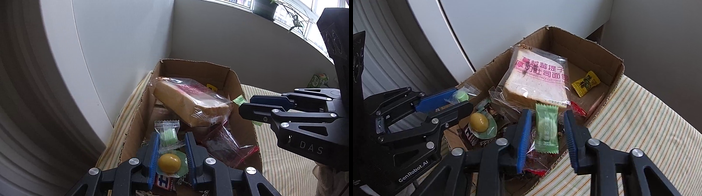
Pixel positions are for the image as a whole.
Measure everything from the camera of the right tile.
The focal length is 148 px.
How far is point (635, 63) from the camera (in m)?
0.65
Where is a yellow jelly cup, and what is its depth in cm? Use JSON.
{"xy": [479, 119], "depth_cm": 18.2}
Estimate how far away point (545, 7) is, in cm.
31.1
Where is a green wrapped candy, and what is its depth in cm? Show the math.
Position in the image: (547, 129)
Opposite edges: (536, 128), (557, 128)
Span in pixels = 557 − 536 = 21 px
True span ≈ 1.8 cm
Depth = focal length × true span / span in pixels = 148 × 1.8 / 21 = 12.7 cm
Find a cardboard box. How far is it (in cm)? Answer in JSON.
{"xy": [607, 59], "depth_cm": 22.5}
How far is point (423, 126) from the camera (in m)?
0.09
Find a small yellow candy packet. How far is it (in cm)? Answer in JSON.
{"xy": [586, 83], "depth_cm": 24.2}
